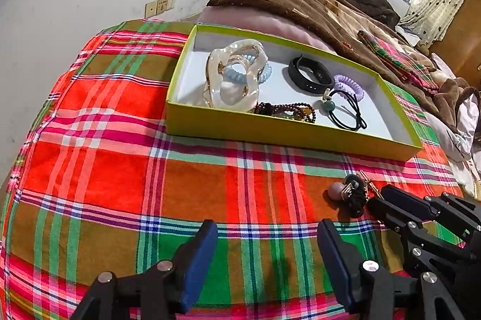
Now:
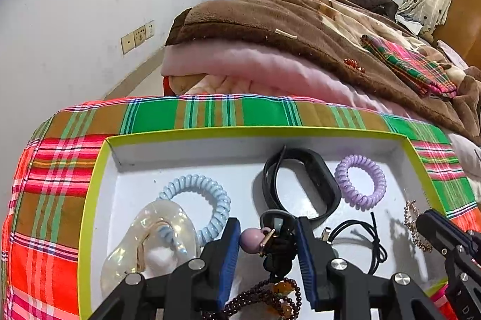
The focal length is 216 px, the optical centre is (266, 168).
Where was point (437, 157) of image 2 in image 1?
[405, 106]
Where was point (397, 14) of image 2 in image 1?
[398, 25]
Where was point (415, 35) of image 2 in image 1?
[412, 46]
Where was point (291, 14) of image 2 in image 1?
[304, 2]
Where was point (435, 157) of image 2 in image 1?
[403, 105]
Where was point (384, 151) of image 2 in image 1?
[365, 84]
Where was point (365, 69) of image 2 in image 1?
[356, 51]
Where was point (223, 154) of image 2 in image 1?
[265, 52]
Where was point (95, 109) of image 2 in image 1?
[168, 22]
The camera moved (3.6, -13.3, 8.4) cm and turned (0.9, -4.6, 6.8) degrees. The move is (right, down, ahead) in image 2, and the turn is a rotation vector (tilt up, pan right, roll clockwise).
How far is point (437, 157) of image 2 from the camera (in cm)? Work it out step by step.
Match in image 1: (405, 106)
Lens distortion: too large to triangulate
Estimated depth ~ 23.9 cm
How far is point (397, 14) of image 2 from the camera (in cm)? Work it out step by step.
Match in image 1: (398, 25)
Lens distortion: too large to triangulate
Estimated depth ~ 149.9 cm
